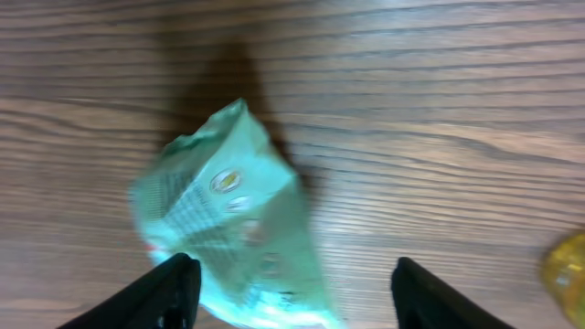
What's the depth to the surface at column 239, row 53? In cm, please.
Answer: 12.0 centimeters
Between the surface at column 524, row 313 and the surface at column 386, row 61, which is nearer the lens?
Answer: the surface at column 386, row 61
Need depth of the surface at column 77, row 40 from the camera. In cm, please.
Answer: 12.0 centimeters
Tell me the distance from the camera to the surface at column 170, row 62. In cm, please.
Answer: 12.3 centimeters
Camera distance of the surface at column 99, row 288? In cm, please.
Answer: 21.2 centimeters
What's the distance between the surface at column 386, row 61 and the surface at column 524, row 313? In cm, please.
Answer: 21.3 centimeters
